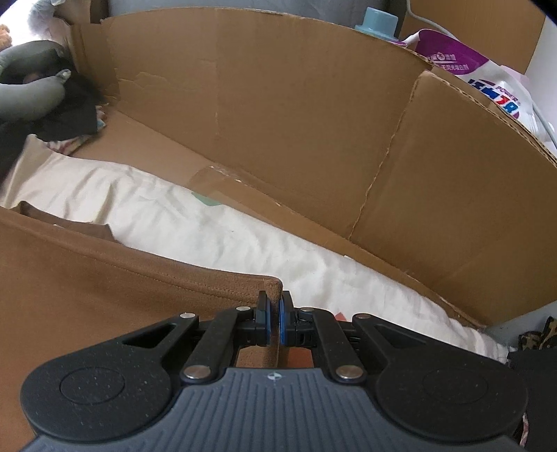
### Depth reading at the spot at (255,205)? (in m)
0.307 meters

### how far is the spot at (370,200) from the spot at (101,100) in real life
(in m)
0.571 meters

### If you measured from the camera, would the spot at (366,225) or the spot at (396,113) be closer?
the spot at (396,113)

### How far from the spot at (255,205) is the spot at (156,192)? (in m)
0.120 meters

### Need the closer of the spot at (355,117) and the spot at (370,200) to the camera.
the spot at (355,117)

### is the spot at (101,100) behind the spot at (156,192) depth-wise
yep

### Now find how far the spot at (355,117) is from the spot at (366,225). (in m)
0.110 meters

